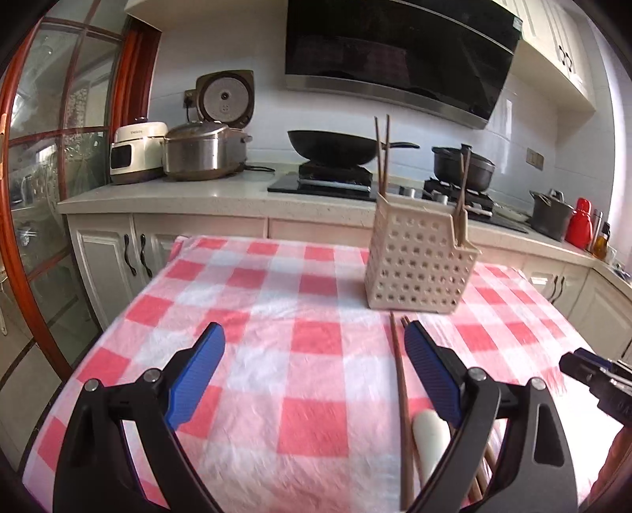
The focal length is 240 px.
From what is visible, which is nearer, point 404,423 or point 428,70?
point 404,423

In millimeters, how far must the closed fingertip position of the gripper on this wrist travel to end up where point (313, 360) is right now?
126

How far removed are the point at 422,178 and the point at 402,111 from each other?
1.065 feet

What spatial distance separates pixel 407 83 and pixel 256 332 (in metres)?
0.99

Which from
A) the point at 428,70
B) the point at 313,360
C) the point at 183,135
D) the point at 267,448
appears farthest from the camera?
the point at 428,70

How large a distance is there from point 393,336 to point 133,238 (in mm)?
654

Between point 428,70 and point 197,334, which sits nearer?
point 197,334

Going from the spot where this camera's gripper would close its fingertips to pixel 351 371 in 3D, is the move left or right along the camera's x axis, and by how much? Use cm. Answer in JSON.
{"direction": "right", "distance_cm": 3.7}

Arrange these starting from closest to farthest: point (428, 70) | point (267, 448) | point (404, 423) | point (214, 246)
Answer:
point (267, 448) → point (404, 423) → point (214, 246) → point (428, 70)

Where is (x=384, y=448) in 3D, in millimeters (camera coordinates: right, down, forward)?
(56, 152, 148)

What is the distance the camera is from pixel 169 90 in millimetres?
818

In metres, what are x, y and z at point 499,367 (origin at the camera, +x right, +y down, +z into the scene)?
(0.233, 0.136, 0.220)

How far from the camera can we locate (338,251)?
0.49 meters

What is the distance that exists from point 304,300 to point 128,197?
52.5 centimetres

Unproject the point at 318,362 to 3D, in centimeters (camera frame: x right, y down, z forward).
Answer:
(0.3, 10.5, 23.5)

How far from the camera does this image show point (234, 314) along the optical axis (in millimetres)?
289

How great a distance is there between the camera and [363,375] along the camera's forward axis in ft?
0.73

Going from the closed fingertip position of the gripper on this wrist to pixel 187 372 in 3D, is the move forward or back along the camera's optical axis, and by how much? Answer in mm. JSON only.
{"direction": "back", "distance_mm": 58}

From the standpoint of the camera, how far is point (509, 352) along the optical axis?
241mm

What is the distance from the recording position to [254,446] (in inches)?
5.63

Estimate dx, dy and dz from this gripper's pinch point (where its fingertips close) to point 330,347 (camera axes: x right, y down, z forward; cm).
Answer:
(1.7, 6.1, 12.5)

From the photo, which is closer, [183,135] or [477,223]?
[477,223]

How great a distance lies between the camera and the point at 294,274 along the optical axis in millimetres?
396

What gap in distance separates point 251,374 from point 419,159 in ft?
3.57

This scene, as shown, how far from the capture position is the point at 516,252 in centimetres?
51.6

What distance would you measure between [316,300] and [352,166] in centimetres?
49.0

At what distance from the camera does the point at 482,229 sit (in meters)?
0.48
